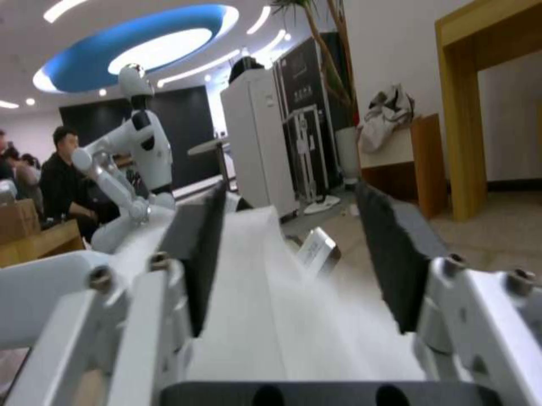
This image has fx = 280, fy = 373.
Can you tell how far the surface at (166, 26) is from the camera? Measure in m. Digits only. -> 3.662
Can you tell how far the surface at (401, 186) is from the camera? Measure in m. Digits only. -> 1.869
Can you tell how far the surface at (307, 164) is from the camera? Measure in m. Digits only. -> 2.858
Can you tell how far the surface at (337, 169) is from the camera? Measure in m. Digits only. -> 3.279
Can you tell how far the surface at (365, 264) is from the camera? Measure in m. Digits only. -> 1.321
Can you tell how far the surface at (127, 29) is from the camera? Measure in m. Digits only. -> 3.603
